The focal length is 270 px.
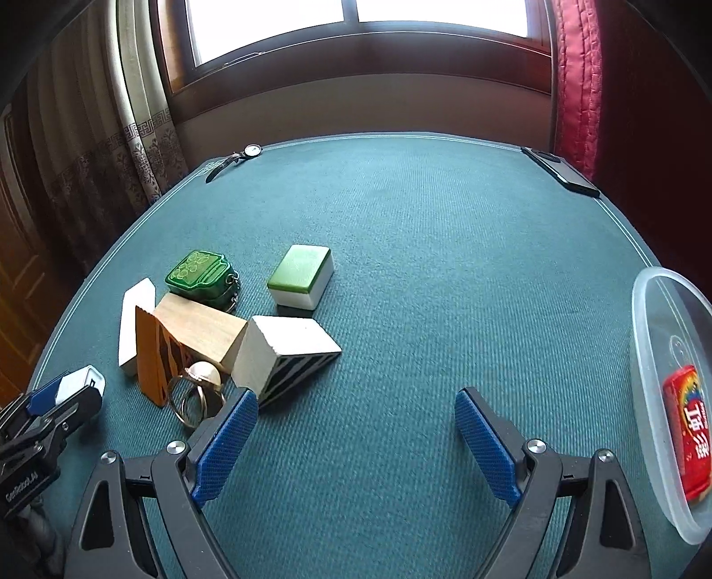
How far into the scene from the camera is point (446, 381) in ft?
0.427

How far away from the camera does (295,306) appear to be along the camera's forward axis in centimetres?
16.7

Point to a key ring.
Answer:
(195,396)

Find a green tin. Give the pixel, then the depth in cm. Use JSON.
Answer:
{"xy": [203, 278], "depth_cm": 16.8}

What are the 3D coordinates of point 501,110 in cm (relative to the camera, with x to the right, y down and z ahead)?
(33.2, -47.0, 43.8)

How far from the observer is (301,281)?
0.156 metres

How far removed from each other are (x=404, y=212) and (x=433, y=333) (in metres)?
0.127

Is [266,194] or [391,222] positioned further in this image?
[266,194]

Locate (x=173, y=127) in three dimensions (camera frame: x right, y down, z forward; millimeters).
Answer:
(-565, -573, 554)

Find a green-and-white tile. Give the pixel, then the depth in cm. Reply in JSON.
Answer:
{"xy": [302, 276], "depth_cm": 15.8}

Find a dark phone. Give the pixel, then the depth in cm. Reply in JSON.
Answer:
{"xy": [560, 171], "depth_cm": 29.0}

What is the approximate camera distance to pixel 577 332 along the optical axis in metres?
0.137

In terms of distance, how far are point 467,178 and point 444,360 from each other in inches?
9.40

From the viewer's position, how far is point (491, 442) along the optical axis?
0.076 meters

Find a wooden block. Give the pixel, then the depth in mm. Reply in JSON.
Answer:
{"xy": [200, 329], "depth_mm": 148}

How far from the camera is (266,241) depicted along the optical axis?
0.729 ft

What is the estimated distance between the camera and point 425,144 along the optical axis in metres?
0.360

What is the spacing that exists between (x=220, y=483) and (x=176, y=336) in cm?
11.2

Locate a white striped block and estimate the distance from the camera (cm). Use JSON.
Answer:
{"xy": [285, 356], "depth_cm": 11.7}

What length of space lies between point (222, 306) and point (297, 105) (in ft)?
2.030

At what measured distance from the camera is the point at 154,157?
55.6 cm

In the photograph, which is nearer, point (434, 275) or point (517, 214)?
point (434, 275)

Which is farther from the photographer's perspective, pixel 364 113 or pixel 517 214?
pixel 364 113
